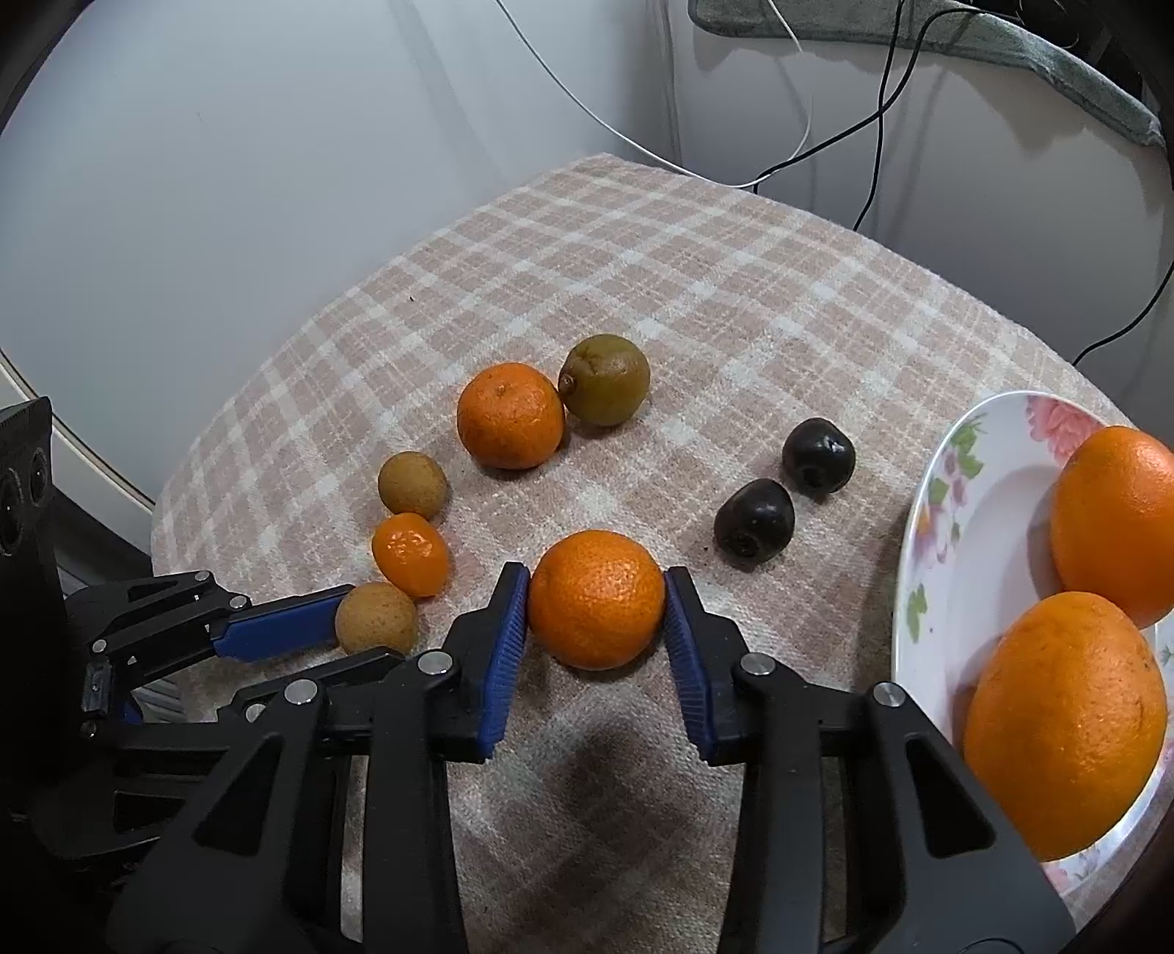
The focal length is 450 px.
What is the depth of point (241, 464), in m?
0.196
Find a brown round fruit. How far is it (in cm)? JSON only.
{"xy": [376, 618], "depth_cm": 11.5}
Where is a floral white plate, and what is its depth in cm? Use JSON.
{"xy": [946, 500], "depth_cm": 10.1}
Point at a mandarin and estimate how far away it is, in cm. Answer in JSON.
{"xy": [596, 599], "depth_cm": 10.0}
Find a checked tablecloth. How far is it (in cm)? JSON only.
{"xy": [660, 279], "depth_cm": 21.6}
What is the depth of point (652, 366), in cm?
18.3
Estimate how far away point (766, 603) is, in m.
0.124
